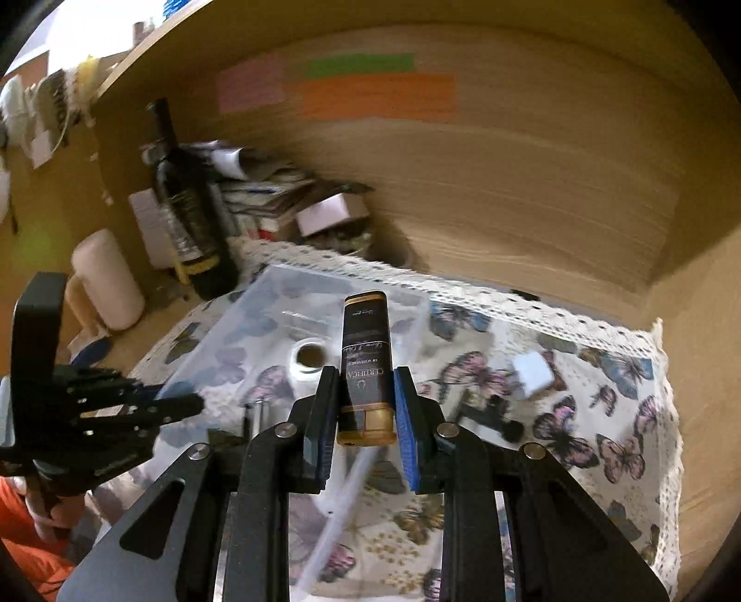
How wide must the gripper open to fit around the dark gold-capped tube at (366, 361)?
2.2 cm.
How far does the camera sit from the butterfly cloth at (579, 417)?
20.3 cm.
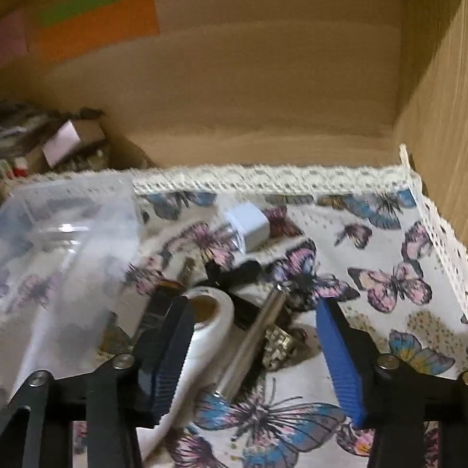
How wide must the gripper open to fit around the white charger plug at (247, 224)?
3.2 cm.
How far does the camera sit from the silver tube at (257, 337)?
20.0 cm.
